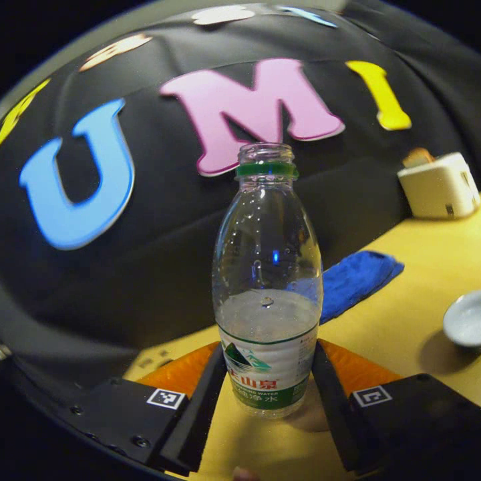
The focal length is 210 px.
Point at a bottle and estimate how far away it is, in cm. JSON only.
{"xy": [265, 276], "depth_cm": 9.5}
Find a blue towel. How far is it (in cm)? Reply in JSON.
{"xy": [366, 269], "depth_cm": 34.1}
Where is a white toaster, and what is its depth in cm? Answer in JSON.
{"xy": [440, 191], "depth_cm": 37.8}
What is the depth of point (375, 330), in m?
0.224
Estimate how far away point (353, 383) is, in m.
0.078
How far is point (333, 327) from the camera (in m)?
0.274
